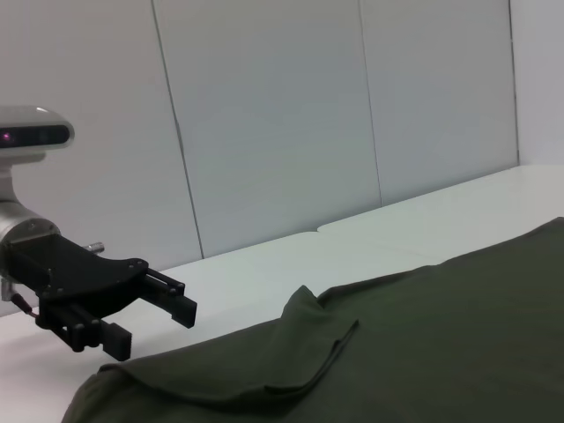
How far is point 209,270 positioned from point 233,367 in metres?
0.36

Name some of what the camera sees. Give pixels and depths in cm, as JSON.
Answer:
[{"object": "folded sleeve", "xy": [300, 352], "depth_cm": 47.6}]

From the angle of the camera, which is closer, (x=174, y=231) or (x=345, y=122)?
(x=174, y=231)

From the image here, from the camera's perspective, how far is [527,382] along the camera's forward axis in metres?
0.39

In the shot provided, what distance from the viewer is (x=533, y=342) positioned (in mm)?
440

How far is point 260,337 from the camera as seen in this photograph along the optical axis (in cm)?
51.9

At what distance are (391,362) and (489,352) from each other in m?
0.08

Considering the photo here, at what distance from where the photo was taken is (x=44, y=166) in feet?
2.51

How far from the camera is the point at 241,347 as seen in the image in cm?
50.6

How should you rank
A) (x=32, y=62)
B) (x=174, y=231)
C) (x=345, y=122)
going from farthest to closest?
1. (x=345, y=122)
2. (x=174, y=231)
3. (x=32, y=62)

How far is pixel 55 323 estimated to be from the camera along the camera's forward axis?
421mm

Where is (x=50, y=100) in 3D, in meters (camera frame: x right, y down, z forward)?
(-0.333, -0.160, 0.760)

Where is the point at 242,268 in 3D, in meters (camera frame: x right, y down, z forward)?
(-0.067, 0.084, 0.805)

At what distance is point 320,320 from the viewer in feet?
1.75

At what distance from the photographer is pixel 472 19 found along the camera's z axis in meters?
1.12

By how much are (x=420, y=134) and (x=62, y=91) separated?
68.1cm

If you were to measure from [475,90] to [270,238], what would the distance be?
56.8 centimetres

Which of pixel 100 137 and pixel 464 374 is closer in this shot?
pixel 464 374
